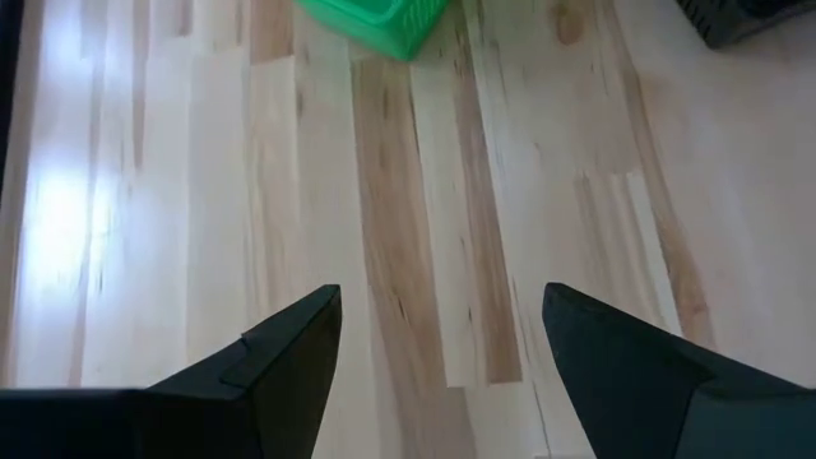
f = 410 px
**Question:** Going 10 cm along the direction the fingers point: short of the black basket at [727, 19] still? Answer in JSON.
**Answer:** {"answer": true}

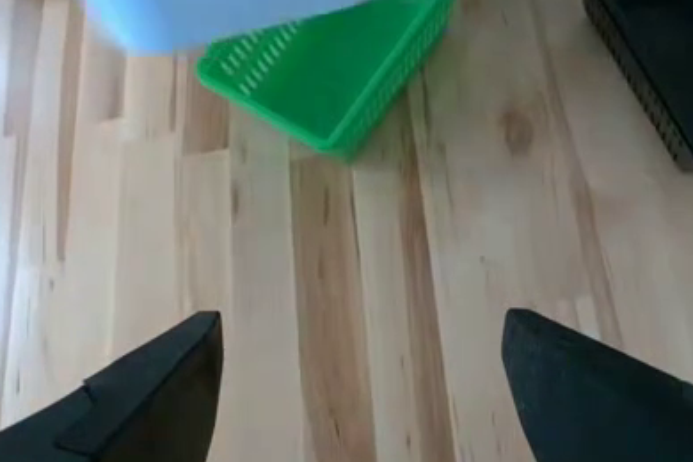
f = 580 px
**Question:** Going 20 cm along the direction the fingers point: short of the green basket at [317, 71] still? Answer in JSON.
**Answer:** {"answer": true}

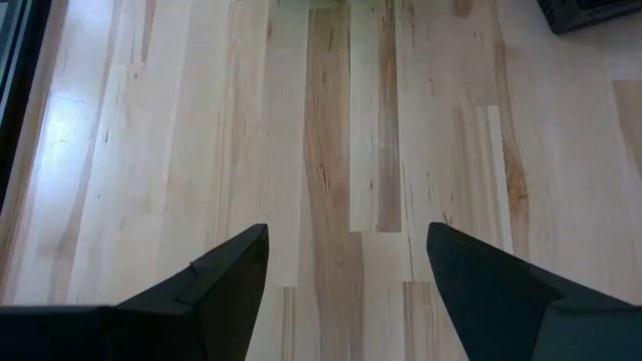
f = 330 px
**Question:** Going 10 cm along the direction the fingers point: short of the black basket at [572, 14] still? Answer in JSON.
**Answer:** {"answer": true}

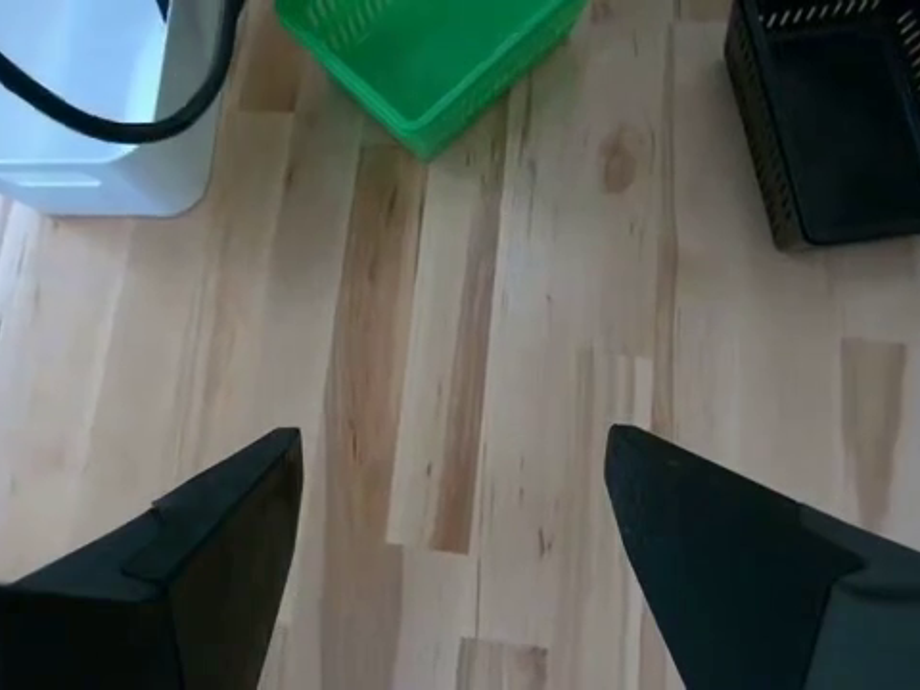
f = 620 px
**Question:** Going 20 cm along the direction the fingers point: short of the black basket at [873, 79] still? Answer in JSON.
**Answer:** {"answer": true}

